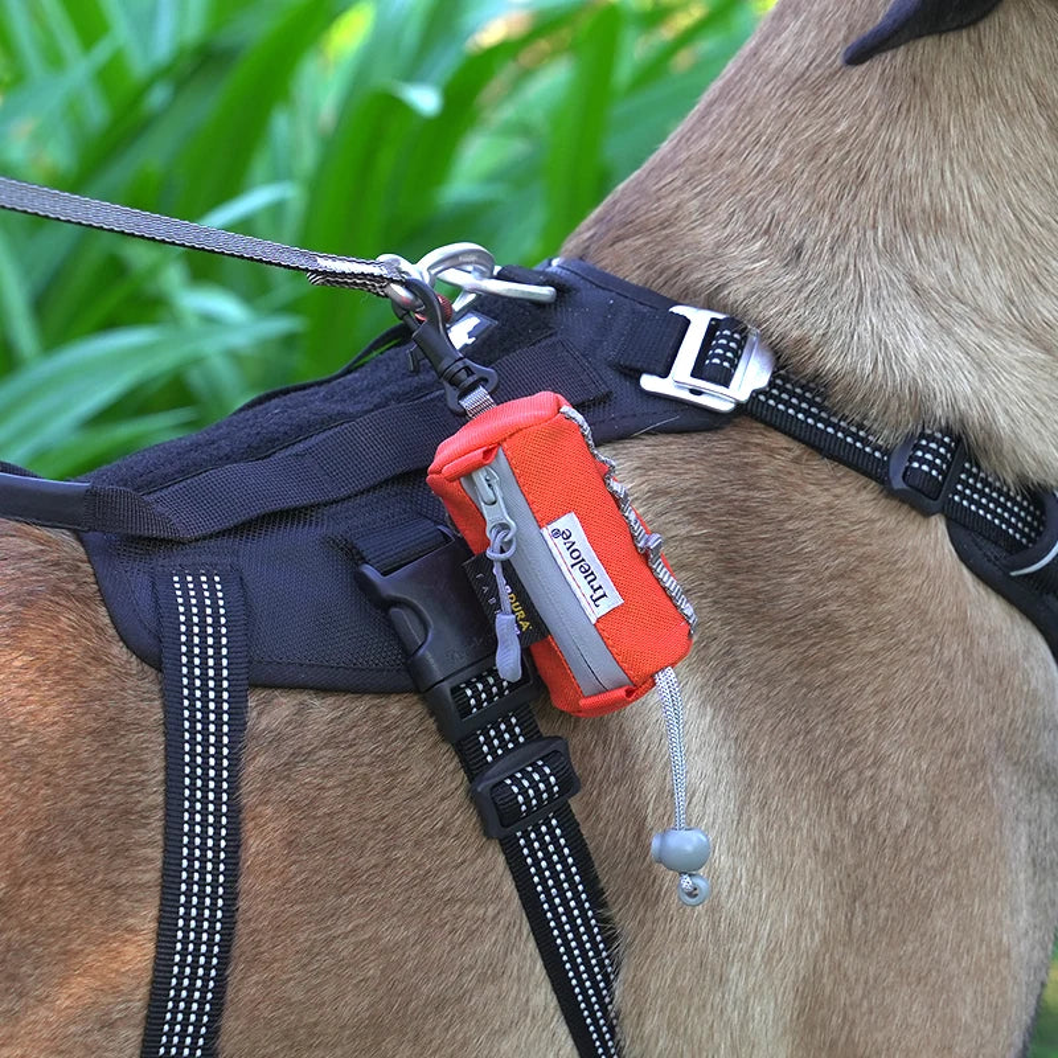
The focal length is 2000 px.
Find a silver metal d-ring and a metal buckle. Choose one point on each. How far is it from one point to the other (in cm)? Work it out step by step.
Silver metal d-ring: at (497, 286), depth ≈ 62.5 cm
Metal buckle: at (700, 388), depth ≈ 62.0 cm
Difference in the image plane ≈ 7.1 cm
Depth difference = 62.5 - 62.0 = 0.5 cm
Straight-line distance = √(difference in the image plane² + depth difference²) = √(7.1² + 0.5²) = 7.1 cm
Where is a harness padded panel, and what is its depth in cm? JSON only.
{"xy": [361, 479], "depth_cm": 58.9}
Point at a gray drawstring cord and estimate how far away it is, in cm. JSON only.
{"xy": [680, 837], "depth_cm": 57.3}
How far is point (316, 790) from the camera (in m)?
0.559
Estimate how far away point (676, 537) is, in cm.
61.1
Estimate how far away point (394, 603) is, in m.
0.570
